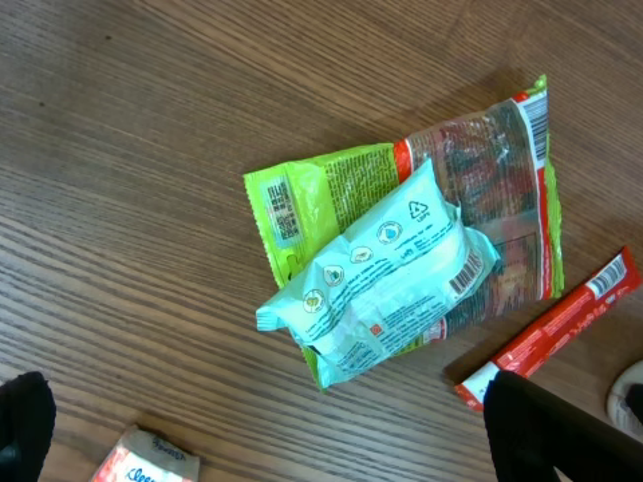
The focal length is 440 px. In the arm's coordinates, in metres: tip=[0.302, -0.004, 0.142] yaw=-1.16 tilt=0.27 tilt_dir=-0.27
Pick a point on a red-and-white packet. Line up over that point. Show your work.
Red-and-white packet: at (555, 328)
Going straight down, the gripper lands at: (223, 233)
Offset right in the image ≈ 0.221 m
Offset up in the image ≈ -0.069 m
Image right, in the arm's axes = (cos(yaw), sin(yaw)) = (cos(-1.16), sin(-1.16)) = (0.399, -0.917)
Image up, in the arm's axes = (-sin(yaw), cos(yaw)) = (0.917, 0.399)
Move = offset right × image right + offset up × image up = 0.221 × (0.399, -0.917) + (-0.069) × (0.917, 0.399) = (0.025, -0.230) m
Target = tip + move = (0.302, -0.004) + (0.025, -0.230) = (0.327, -0.234) m
Length of the move = √(0.025² + (-0.230)²) = 0.231 m
Lined up already (within 0.02 m)? 0.231 ≥ 0.02, so no
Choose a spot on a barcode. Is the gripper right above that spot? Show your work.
Barcode: at (611, 275)
Going straight down, the gripper lands at: (223, 233)
Offset right in the image ≈ 0.263 m
Offset up in the image ≈ -0.035 m
Image right, in the arm's axes = (cos(yaw), sin(yaw)) = (cos(-1.16), sin(-1.16)) = (0.399, -0.917)
Image up, in the arm's axes = (-sin(yaw), cos(yaw)) = (0.917, 0.399)
Move = offset right × image right + offset up × image up = 0.263 × (0.399, -0.917) + (-0.035) × (0.917, 0.399) = (0.073, -0.255) m
Target = tip + move = (0.302, -0.004) + (0.073, -0.255) = (0.375, -0.259) m
Length of the move = √(0.073² + (-0.255)²) = 0.265 m
Lined up (within 0.02 m)? 0.265 ≥ 0.02, so no
